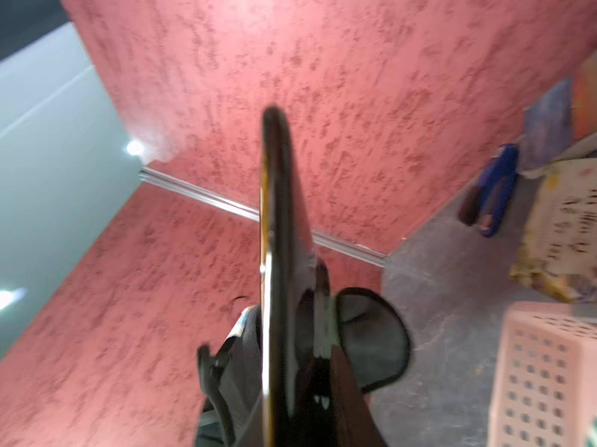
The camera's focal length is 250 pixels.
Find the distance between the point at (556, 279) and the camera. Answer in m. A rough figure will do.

0.31 metres, roughly.

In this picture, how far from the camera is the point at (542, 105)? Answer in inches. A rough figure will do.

Approximately 15 inches.

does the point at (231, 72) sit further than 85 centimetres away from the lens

No.

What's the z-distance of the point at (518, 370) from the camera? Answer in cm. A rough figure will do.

The camera is 24 centimetres from the point at (518, 370).

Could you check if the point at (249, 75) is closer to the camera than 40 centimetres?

No.

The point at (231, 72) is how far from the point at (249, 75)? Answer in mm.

About 40 millimetres apart.

